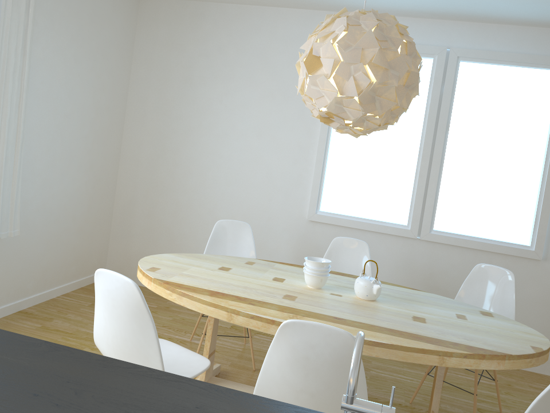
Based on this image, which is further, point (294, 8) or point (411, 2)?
point (294, 8)

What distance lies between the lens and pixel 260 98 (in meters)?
4.47

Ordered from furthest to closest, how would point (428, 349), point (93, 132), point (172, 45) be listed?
1. point (172, 45)
2. point (93, 132)
3. point (428, 349)

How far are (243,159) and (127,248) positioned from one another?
143 cm

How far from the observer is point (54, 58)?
370 centimetres

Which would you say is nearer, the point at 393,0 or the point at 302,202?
the point at 393,0

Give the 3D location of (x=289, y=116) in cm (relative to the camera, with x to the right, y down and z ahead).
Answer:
(13, -79, 442)

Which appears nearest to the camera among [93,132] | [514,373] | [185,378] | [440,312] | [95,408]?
[95,408]

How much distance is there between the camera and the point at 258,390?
189cm

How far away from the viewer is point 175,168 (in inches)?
185

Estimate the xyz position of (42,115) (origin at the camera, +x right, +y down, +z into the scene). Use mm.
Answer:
(-1706, -667, 3692)

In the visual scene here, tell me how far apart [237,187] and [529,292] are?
2.57 m

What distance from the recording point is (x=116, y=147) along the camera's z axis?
473 cm

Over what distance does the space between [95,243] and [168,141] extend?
3.78 ft

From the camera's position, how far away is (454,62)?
4.03 metres

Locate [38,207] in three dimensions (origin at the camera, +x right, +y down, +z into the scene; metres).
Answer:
(-1.79, 0.01, 3.84)

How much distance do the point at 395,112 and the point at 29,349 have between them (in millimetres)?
1917

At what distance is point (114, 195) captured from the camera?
192 inches

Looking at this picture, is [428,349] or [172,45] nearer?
[428,349]

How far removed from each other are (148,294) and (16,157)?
5.82 ft

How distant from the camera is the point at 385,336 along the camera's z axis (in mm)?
2212

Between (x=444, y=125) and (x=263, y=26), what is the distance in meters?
1.79

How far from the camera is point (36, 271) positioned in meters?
3.95
